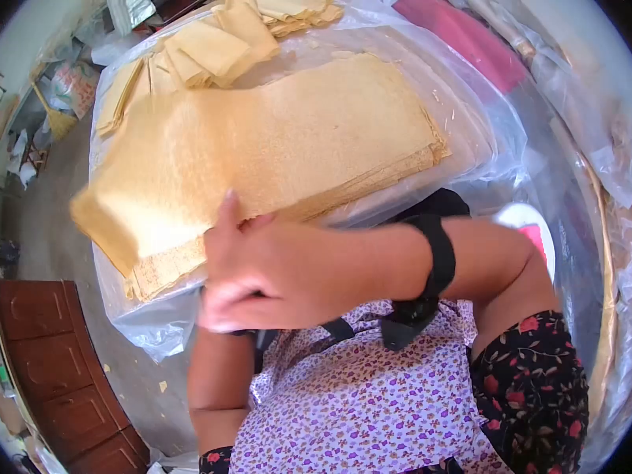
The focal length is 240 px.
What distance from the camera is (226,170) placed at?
34.1 centimetres

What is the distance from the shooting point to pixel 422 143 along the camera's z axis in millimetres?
405

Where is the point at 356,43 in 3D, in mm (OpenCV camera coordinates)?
(107, -489, 464)

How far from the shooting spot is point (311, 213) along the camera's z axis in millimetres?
398

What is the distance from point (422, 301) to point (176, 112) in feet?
1.44

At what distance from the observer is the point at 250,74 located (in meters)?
0.46

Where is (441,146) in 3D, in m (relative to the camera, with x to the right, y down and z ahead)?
(0.248, -0.178, 0.408)

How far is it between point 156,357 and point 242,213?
2.552ft

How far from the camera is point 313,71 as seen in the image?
446mm

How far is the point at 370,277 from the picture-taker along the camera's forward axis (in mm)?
163

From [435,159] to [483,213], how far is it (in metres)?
0.36

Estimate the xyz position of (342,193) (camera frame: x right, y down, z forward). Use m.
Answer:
(0.043, -0.072, 0.396)

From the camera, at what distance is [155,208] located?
28.9cm

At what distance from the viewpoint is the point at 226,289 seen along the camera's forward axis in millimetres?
162

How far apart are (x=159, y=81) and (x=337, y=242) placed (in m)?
0.72

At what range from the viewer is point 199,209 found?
30.5cm
